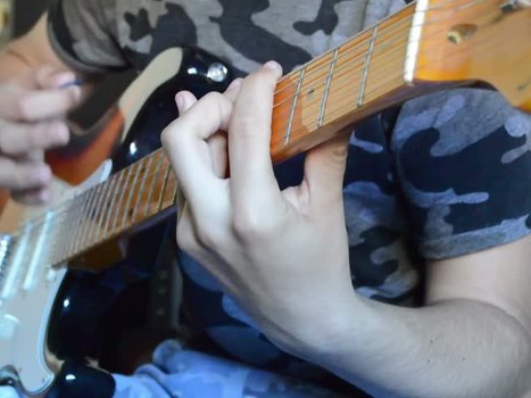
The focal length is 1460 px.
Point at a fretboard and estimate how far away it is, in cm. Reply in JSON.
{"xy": [291, 135], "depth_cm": 116.6}
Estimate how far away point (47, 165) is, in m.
1.71
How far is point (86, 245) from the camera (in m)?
1.50
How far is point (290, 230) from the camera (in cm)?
114.5
